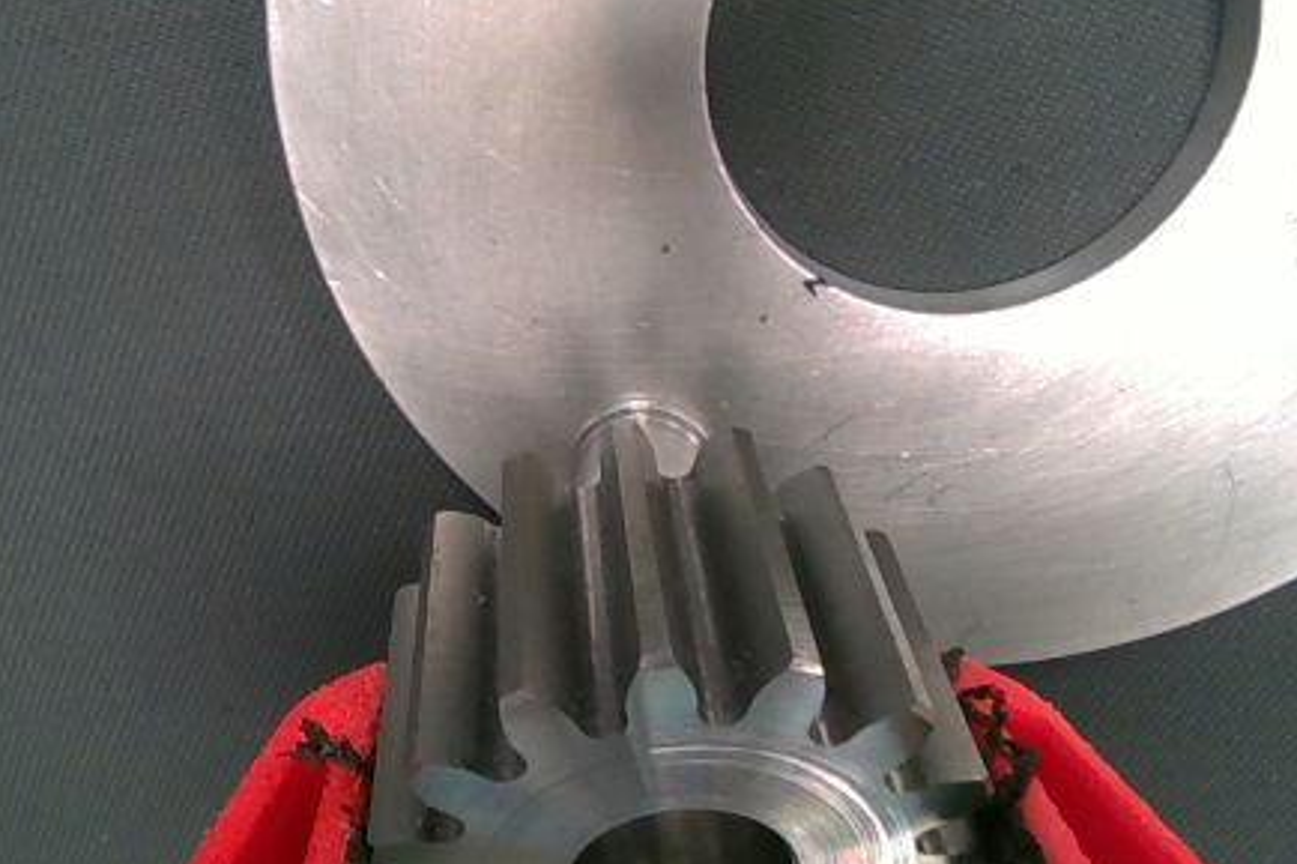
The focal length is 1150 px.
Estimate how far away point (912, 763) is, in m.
0.077
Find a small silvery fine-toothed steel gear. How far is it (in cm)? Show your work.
Position in the image: (676, 778)
Endpoints: (386, 694), (983, 761)
Size in the image = √((983 − 386)² + (761 − 694)²) = 601 px
Real size ≈ 4.2 cm
Distance = focal length × real size ÷ size in the image = 1150 × 4.2 ÷ 601 = 8.0 cm
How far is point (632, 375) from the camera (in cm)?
12.3
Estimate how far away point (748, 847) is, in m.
0.082
